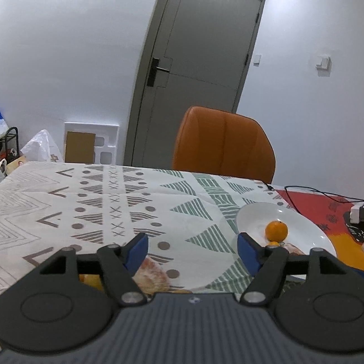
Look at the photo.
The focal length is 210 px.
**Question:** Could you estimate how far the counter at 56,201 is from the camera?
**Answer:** 32.2 cm.

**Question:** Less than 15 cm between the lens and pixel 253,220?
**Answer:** No.

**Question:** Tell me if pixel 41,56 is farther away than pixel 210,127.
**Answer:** Yes.

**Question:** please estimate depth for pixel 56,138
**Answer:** 147.5 cm.

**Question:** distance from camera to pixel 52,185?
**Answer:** 36.3 cm.

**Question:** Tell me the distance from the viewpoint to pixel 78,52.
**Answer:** 122.4 cm.

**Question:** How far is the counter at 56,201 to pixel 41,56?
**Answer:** 158.5 cm.

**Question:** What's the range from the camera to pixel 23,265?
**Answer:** 19.1 cm.

